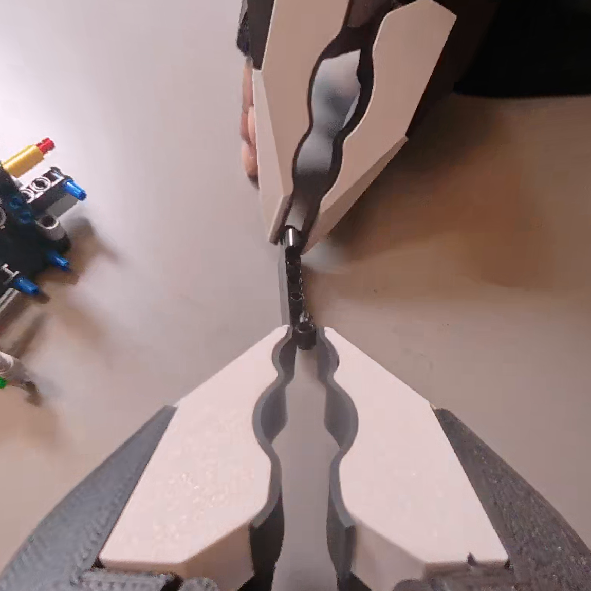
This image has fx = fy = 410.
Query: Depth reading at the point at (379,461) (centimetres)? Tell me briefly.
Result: The depth is 7.6 centimetres.
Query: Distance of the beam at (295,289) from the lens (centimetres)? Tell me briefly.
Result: 18.4 centimetres, roughly.
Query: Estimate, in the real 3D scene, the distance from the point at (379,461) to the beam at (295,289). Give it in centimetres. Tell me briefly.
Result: I get 11.4 centimetres.
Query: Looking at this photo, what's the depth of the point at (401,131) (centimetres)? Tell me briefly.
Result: Looks like 17.9 centimetres.
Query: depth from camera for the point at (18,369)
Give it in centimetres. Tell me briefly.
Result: Depth: 15.1 centimetres.
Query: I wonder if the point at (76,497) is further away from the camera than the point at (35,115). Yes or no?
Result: No
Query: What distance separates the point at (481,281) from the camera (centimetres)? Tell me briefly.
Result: That's 22.0 centimetres.
